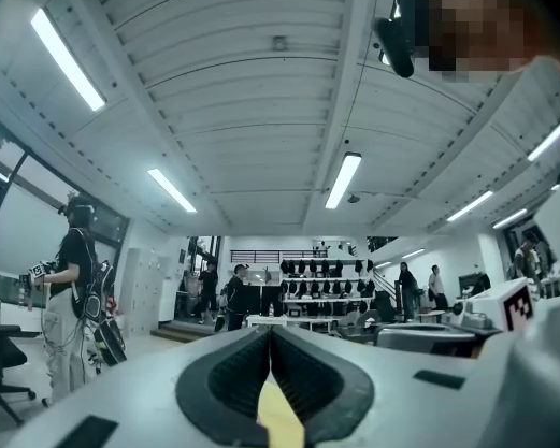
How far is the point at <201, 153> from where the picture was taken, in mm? 2059 millimeters
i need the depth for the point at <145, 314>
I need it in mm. 2346 millimeters
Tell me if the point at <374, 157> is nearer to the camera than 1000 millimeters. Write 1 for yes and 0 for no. 0
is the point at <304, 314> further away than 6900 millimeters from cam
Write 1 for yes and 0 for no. 0
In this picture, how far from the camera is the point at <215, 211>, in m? 3.182 meters
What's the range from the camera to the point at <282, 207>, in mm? 3439 millimeters
